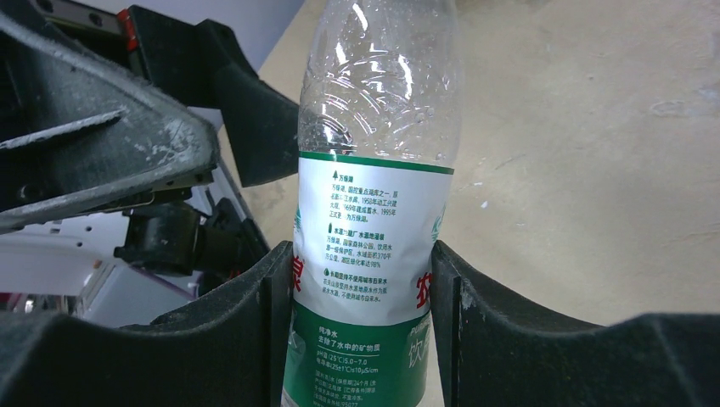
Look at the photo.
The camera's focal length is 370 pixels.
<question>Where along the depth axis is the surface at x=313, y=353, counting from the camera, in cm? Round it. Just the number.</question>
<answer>12</answer>
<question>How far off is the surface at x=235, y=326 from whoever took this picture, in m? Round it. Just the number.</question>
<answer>0.07</answer>
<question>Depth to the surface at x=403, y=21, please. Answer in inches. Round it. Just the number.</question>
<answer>5</answer>
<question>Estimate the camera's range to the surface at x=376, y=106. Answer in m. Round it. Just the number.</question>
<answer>0.12</answer>
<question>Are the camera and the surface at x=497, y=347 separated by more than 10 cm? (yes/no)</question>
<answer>no</answer>
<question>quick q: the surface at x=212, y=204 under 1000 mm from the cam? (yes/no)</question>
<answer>yes</answer>
